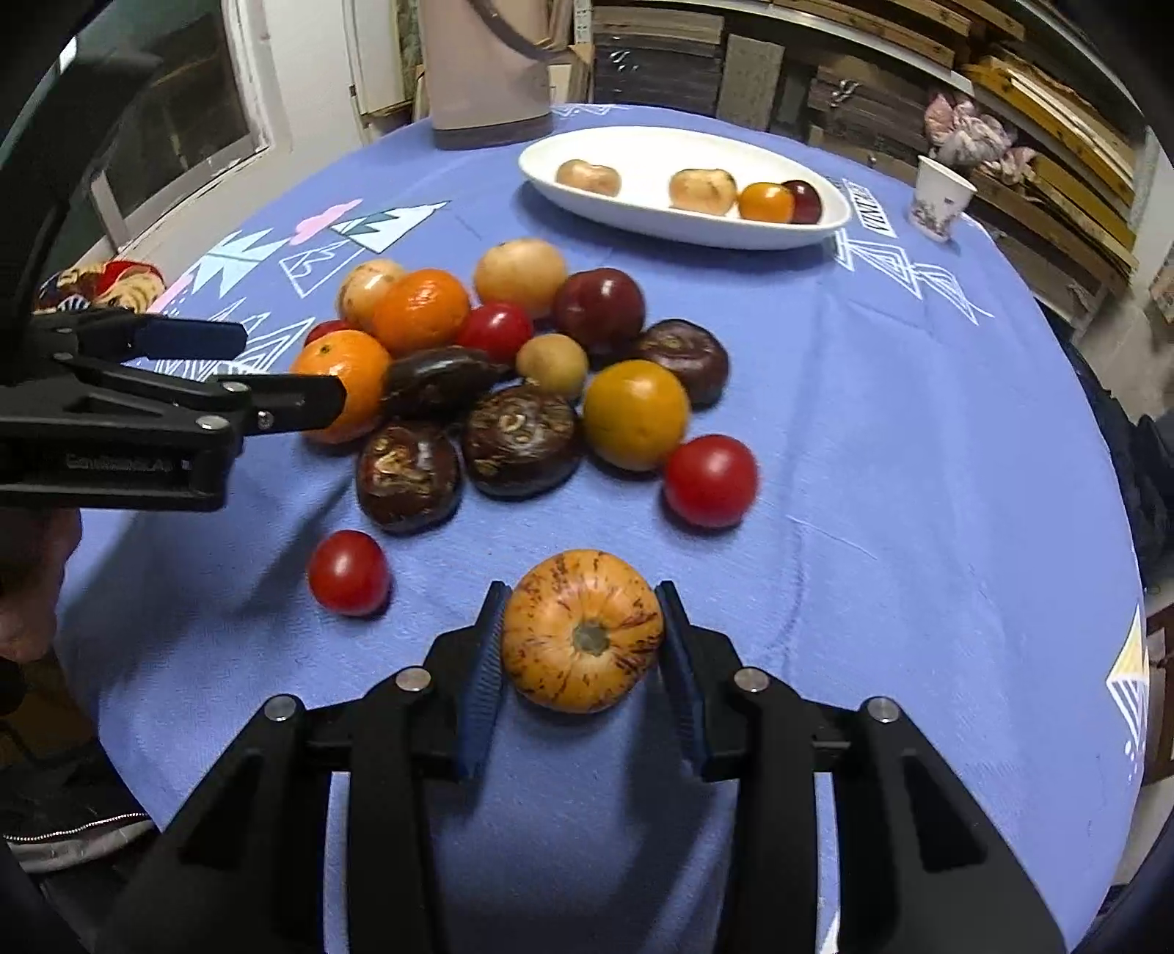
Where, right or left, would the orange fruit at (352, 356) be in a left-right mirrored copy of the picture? Right
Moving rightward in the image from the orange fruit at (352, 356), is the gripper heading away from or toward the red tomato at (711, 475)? Toward
